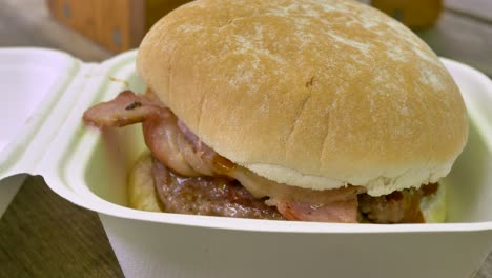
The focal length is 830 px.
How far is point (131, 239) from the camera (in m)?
0.23
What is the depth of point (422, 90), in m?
0.25
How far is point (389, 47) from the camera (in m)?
0.26
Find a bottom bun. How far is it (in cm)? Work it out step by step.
Pixel: (152, 202)
Edge pixels: (130, 183), (443, 209)
Span in the image = √((443 - 130)² + (209 - 183)²) = 314 px
True span ≈ 10.3 cm
Depth = focal length × true span / span in the image = 830 × 10.3 / 314 = 27.2 cm
